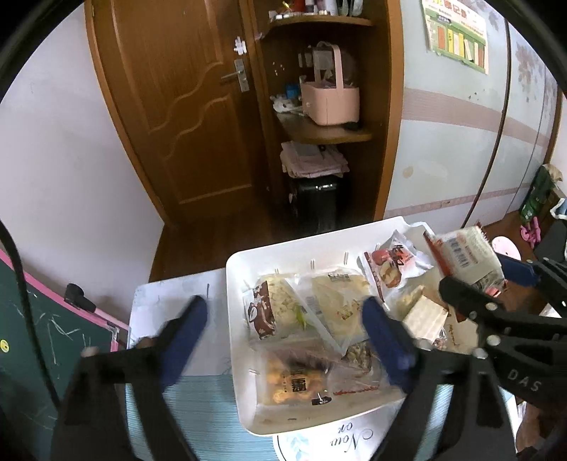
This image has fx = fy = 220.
Along the viewing direction, how far away is pixel (406, 85)? -> Maybe 465 mm.
Does the wooden door seen at (184, 106) lie beyond 2000 mm of the camera? (yes/no) -> no
What depth does the camera see pixel (334, 299) at? -> The camera is 248 mm from pixel (334, 299).
Checking: how far is the pale tabletop seen at (170, 301) from my camera right now? -> That's 364 mm.
i need the depth for pixel (218, 159) -> Close to 1217 mm.
closer one? pixel (174, 158) / pixel (138, 308) -> It's pixel (138, 308).
